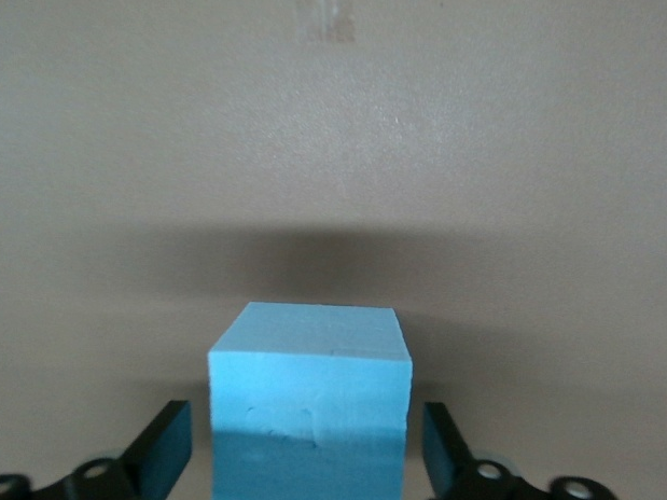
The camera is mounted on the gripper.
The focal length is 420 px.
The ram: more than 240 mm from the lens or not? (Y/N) I can't find the ram in this picture.
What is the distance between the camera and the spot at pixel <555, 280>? 167 mm.
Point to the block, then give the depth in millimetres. <309, 391>, 122 mm
